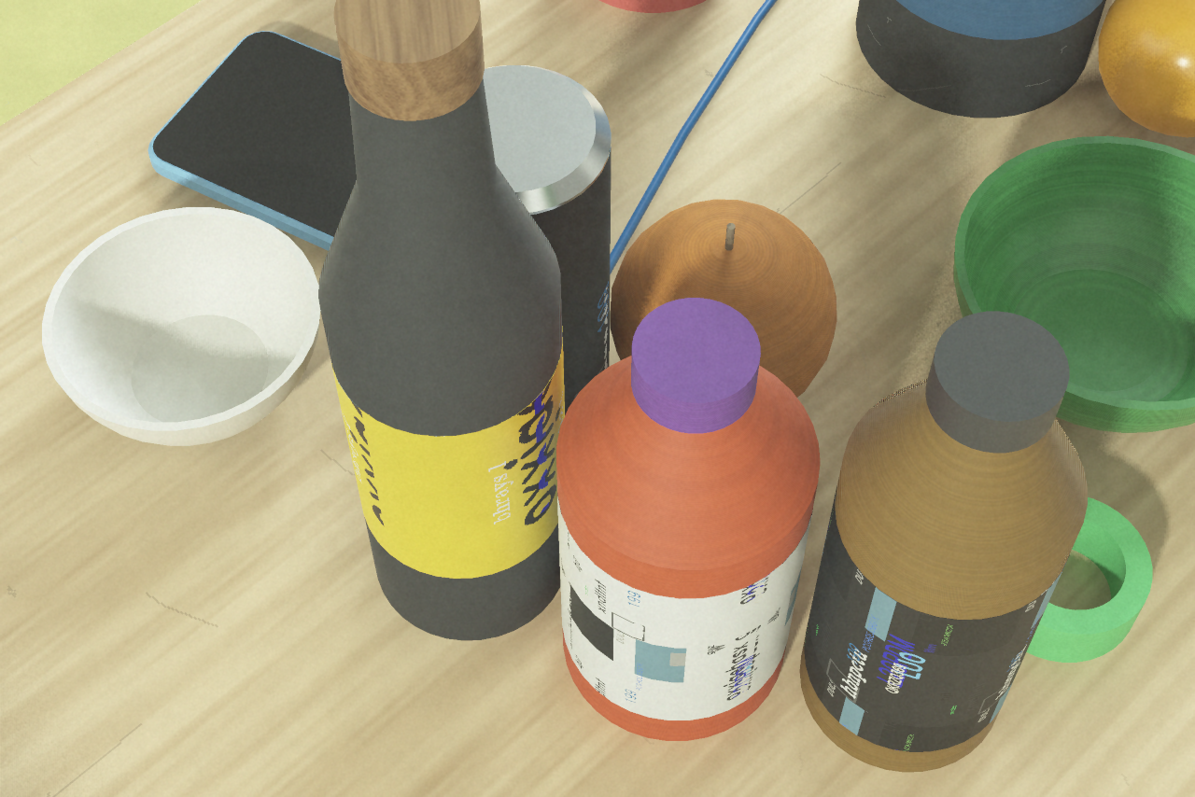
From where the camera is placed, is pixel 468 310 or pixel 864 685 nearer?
pixel 468 310

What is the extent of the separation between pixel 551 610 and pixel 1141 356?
0.702 feet

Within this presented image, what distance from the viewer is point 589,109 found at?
490 millimetres

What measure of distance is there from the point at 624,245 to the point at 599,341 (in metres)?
0.091

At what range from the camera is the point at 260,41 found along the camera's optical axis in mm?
677

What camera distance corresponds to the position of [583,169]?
0.480 meters

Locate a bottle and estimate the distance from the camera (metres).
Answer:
(682, 525), 0.441 metres

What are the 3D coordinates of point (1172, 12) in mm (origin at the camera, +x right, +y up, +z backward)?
(195, 131, -621)

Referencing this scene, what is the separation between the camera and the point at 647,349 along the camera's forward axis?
0.425 meters

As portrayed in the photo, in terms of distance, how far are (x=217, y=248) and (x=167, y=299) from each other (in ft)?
0.080

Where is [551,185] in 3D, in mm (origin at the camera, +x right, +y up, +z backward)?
(-12, 55, -475)

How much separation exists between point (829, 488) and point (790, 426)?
0.131m

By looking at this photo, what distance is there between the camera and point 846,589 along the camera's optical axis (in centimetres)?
46.7

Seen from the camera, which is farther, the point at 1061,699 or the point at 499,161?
the point at 1061,699

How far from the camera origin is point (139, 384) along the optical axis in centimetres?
59.7

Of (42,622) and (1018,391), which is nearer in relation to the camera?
(1018,391)

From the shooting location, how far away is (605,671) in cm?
51.0

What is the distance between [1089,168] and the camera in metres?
0.610
